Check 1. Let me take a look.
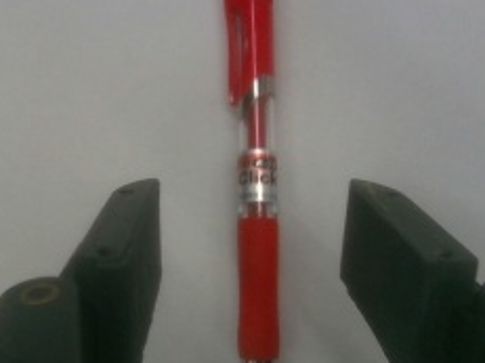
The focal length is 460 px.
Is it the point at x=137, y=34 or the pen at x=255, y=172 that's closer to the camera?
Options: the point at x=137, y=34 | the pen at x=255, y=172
the pen at x=255, y=172
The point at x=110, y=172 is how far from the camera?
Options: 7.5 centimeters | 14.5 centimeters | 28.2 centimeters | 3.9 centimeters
14.5 centimeters
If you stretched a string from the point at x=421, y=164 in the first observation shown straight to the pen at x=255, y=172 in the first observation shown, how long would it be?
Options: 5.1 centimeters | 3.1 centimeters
5.1 centimeters
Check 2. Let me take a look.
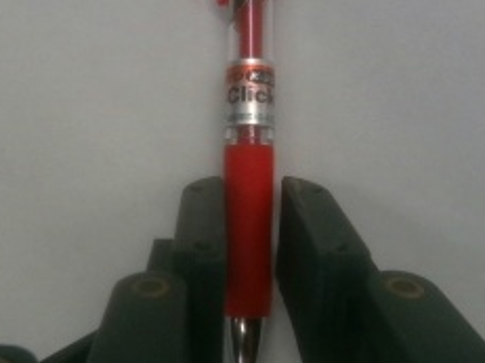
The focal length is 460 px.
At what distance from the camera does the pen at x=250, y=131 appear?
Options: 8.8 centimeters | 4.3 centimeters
8.8 centimeters
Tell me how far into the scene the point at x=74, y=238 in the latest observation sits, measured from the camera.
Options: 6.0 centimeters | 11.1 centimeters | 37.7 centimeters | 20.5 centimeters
11.1 centimeters
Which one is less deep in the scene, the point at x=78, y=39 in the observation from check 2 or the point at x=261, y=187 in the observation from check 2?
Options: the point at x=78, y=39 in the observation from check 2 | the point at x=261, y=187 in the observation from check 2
the point at x=261, y=187 in the observation from check 2
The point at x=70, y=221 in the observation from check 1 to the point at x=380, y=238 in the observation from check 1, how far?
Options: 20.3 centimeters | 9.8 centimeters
9.8 centimeters
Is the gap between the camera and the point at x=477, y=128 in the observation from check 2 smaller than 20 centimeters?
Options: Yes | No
Yes
